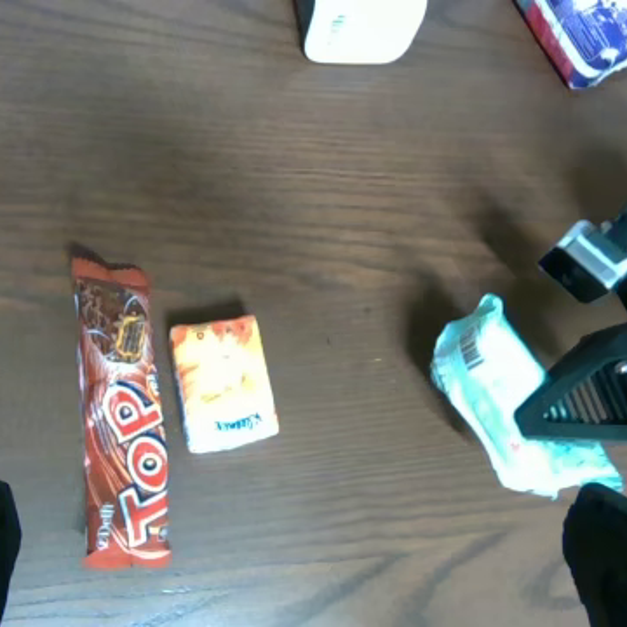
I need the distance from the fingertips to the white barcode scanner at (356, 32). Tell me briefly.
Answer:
0.411 m from the fingertips.
